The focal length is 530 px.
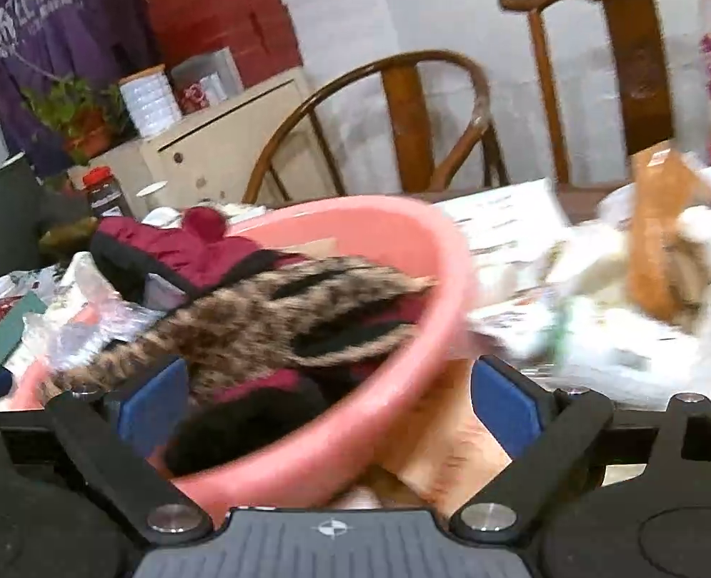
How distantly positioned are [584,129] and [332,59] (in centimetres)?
78.8

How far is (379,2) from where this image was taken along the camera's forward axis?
1.373 meters

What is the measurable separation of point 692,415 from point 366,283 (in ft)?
0.691

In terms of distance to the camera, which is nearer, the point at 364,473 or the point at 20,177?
the point at 364,473

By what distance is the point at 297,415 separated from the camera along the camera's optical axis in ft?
0.842

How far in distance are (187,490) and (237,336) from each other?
8.6 centimetres

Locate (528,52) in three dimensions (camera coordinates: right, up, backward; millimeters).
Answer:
(451, 593, -1228)

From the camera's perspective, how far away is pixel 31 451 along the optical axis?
7.8cm

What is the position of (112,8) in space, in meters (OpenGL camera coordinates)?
(-0.833, 0.945, -1.516)

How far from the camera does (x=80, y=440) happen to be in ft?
0.237

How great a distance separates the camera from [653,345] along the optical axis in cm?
27.3

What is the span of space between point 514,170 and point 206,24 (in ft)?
3.143

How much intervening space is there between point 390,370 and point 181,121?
118.3 centimetres

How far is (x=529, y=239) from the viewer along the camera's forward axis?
1.593ft

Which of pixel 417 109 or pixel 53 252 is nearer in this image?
pixel 53 252

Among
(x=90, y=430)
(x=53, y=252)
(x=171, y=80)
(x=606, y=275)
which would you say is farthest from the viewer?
(x=171, y=80)

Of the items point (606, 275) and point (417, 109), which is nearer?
point (606, 275)

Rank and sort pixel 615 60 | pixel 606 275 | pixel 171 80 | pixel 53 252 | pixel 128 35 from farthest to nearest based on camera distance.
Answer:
1. pixel 128 35
2. pixel 171 80
3. pixel 53 252
4. pixel 615 60
5. pixel 606 275

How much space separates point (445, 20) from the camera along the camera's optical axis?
1303mm

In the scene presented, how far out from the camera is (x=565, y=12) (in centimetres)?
111.5

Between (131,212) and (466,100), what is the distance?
35.70 inches

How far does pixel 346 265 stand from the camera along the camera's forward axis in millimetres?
287

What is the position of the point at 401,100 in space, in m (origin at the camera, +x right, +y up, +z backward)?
(0.128, 0.511, -1.398)
